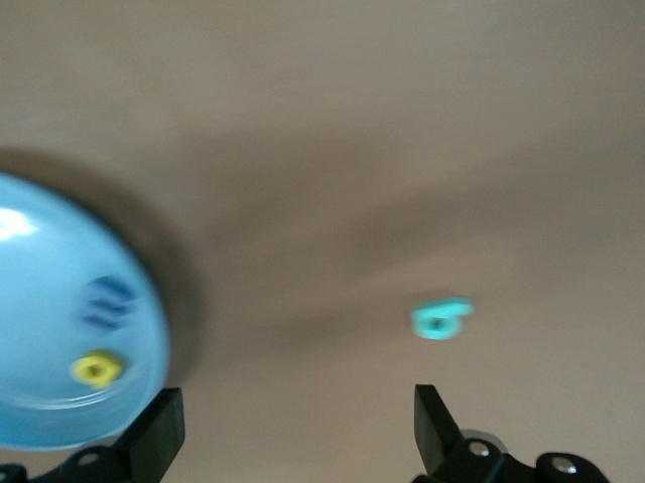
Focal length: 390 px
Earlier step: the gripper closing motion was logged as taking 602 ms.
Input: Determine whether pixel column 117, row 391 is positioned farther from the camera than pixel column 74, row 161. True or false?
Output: true
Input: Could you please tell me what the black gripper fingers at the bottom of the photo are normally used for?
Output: Grasping and holding objects
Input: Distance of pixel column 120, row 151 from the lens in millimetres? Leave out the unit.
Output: 212
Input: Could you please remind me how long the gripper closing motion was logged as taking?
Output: 602 ms
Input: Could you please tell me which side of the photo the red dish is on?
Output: The dish is actually blue rather than red, and it is on the left side.
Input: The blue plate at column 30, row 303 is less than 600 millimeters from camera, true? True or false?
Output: true
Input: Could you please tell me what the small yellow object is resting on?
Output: The small yellow object is on the round blue dish.
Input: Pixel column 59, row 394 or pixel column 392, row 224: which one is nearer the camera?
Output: pixel column 392, row 224
